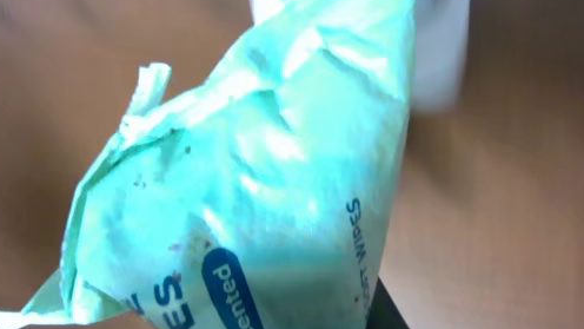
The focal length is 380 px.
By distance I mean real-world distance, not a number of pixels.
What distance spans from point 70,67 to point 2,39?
0.235 ft

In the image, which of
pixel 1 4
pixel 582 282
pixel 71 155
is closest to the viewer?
pixel 582 282

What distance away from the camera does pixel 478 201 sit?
0.197 m

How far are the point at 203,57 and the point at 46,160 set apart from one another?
142mm

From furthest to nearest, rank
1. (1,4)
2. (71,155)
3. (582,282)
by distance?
(1,4), (71,155), (582,282)

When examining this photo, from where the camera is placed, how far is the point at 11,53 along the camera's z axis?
0.292 m

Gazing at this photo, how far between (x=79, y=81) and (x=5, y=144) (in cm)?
8.1

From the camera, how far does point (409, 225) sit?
206mm

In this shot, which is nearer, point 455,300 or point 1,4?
point 455,300

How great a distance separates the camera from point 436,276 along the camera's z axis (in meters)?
0.202

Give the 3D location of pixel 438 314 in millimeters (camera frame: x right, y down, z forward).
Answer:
(77, 79, 201)

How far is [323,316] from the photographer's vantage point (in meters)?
0.061

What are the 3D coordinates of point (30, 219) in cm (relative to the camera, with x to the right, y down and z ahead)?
(-19.1, 4.0, 28.1)

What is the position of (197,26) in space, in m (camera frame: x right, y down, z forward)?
(-0.062, -0.090, 0.247)

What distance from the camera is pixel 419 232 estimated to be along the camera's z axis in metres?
0.205

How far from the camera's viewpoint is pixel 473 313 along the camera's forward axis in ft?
0.643

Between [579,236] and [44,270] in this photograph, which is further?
[44,270]

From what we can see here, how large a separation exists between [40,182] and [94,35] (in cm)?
11.3

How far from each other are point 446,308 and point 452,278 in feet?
0.052

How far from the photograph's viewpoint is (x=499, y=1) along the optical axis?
0.645ft

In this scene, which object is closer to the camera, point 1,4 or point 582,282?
point 582,282

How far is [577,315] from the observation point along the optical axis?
7.20 inches

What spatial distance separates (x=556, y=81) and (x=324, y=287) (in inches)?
7.49
